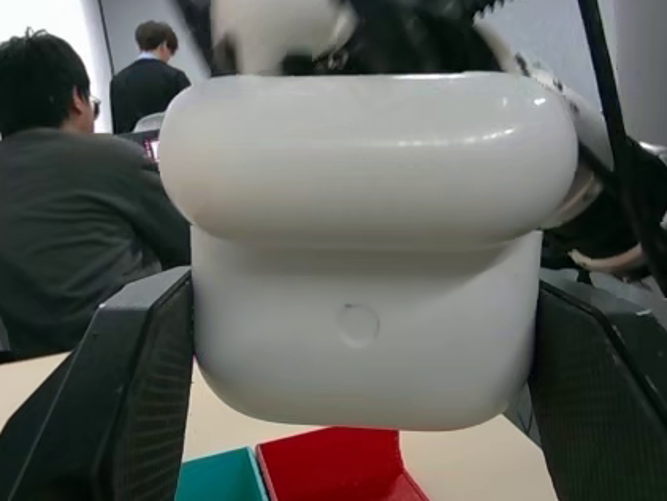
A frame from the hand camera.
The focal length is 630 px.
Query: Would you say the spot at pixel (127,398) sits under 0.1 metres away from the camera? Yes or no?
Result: Yes.
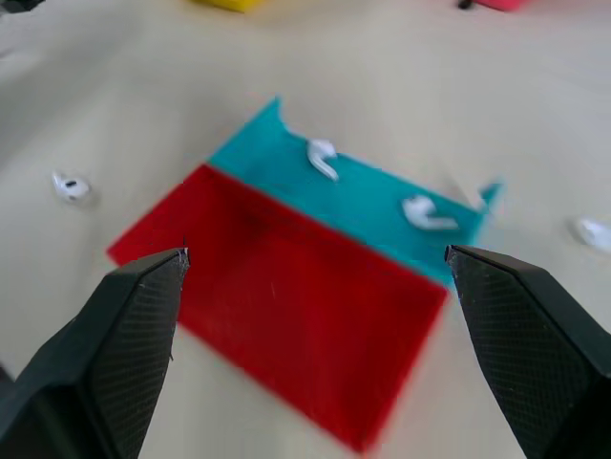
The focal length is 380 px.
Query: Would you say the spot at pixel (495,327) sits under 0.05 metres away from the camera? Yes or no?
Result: No.
